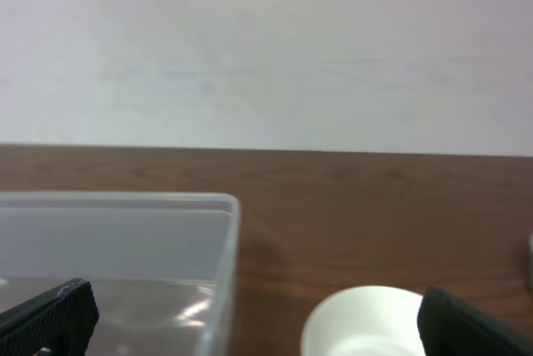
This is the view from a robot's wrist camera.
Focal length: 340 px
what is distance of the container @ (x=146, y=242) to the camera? 319 mm
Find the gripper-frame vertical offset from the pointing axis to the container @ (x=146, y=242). 108 mm down
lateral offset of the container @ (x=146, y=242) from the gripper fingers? 100 mm left
